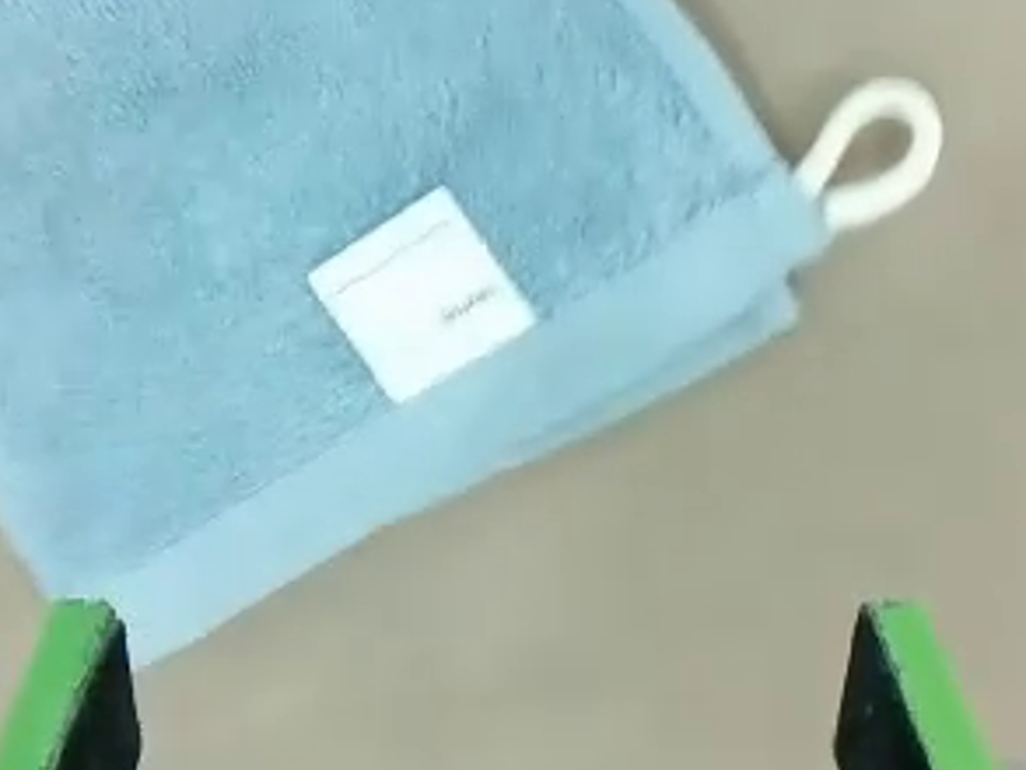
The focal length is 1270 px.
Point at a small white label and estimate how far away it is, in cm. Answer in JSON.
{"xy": [421, 295], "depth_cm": 24.5}
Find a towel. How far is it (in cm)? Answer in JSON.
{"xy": [232, 106], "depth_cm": 23.4}
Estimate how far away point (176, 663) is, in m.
0.266
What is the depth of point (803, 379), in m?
0.252
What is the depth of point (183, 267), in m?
0.242
